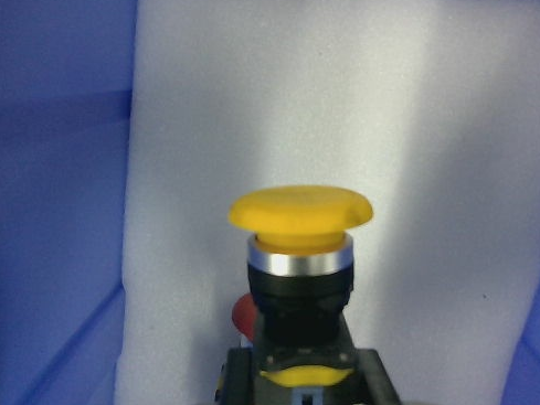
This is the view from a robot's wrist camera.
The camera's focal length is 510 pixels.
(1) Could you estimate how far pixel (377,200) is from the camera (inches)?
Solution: Approx. 8.2 inches.
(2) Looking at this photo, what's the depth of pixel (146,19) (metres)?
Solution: Approx. 0.196 metres.
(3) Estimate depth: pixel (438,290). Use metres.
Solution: Approx. 0.217 metres.
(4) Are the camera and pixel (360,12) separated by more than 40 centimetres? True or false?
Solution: False.
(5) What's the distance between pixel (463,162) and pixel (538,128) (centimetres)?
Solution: Approx. 3.1 centimetres.
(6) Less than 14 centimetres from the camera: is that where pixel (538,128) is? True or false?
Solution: False.
